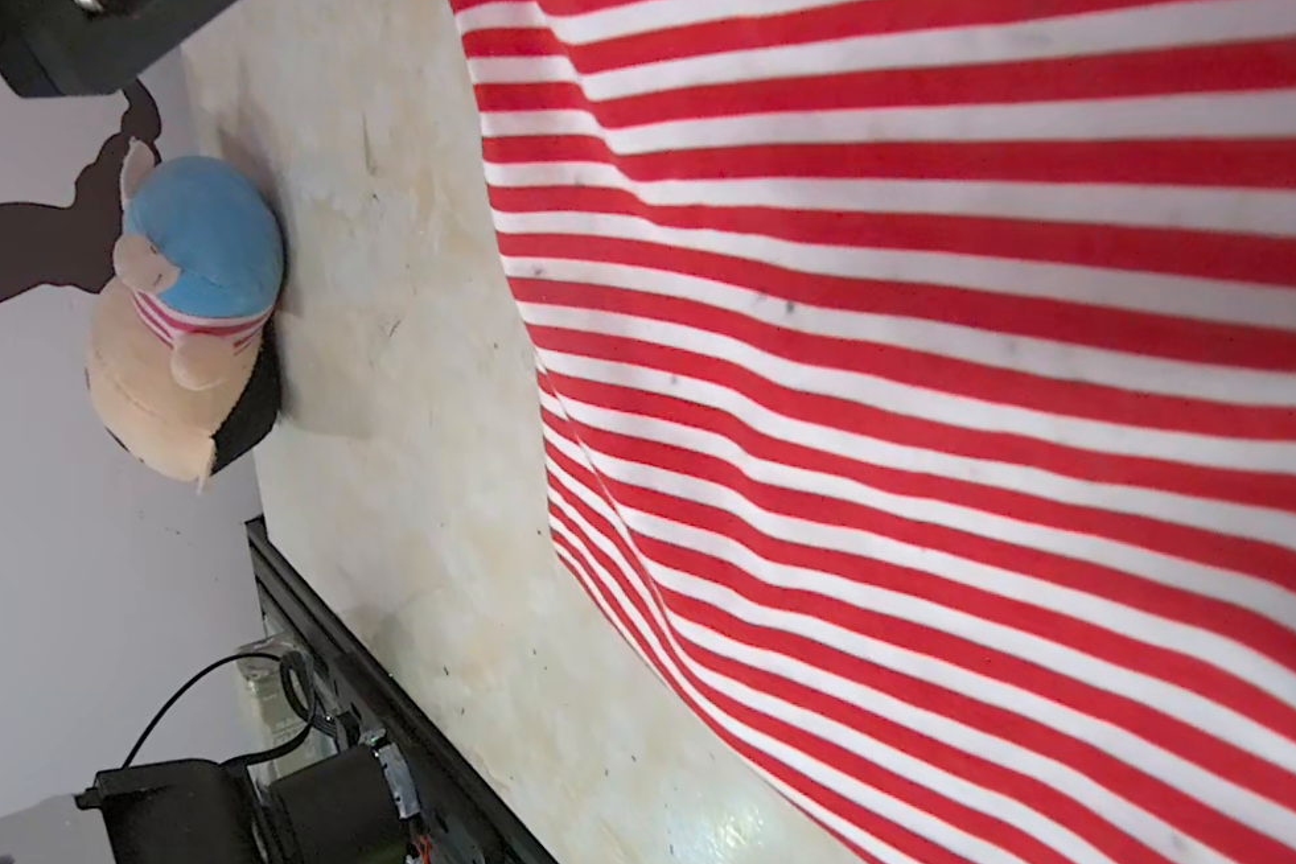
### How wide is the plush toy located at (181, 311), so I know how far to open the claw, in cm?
8.7

